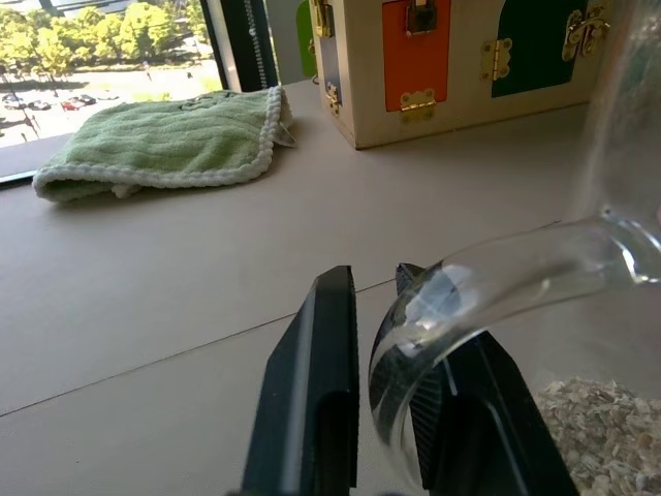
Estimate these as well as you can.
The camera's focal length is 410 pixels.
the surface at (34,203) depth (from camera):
32.6 centimeters
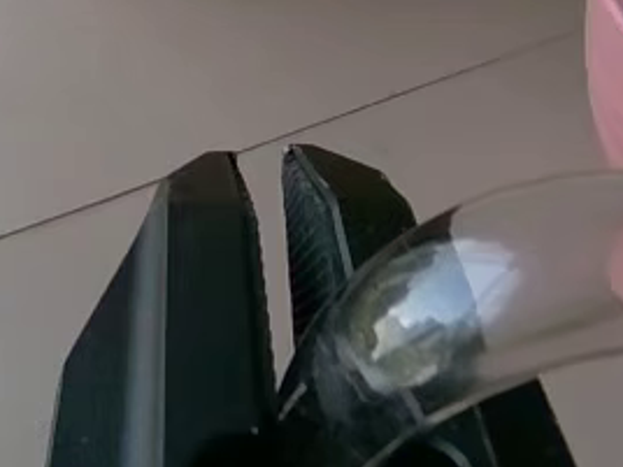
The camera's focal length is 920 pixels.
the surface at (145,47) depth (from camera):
22.9 centimeters
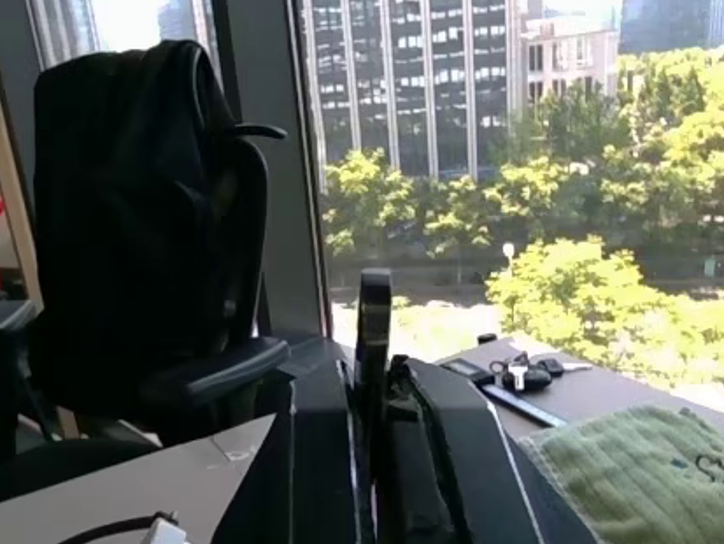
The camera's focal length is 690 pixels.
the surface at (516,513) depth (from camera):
6.4 centimeters
